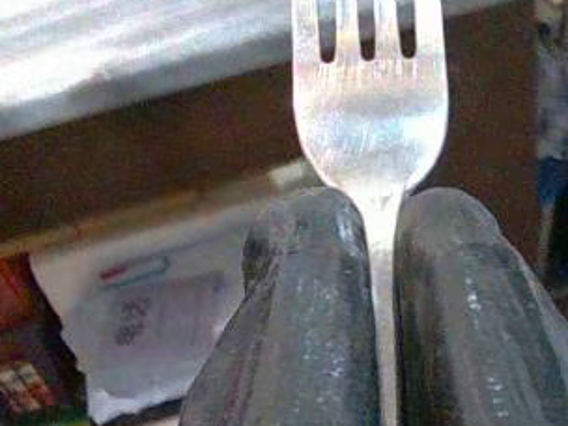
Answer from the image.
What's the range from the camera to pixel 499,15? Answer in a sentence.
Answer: That's 36.8 centimetres.
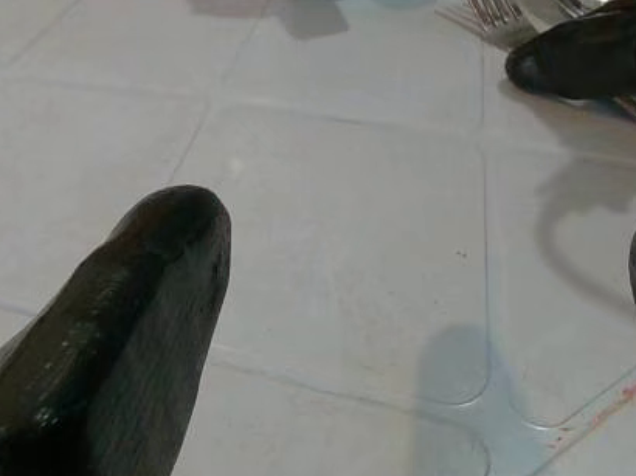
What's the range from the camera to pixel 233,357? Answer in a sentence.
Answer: That's 17.0 centimetres.
